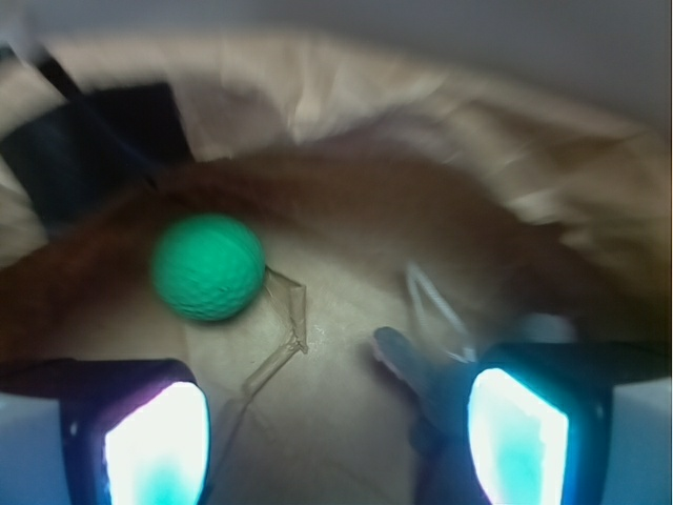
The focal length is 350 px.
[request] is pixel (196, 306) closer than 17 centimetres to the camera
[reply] yes
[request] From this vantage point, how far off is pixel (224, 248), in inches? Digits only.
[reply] 5
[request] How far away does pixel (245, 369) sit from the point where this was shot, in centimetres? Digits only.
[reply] 14
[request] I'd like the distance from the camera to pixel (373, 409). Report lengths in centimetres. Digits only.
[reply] 14
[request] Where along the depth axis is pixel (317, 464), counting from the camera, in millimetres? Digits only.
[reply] 131
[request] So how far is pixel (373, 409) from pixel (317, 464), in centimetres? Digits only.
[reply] 3
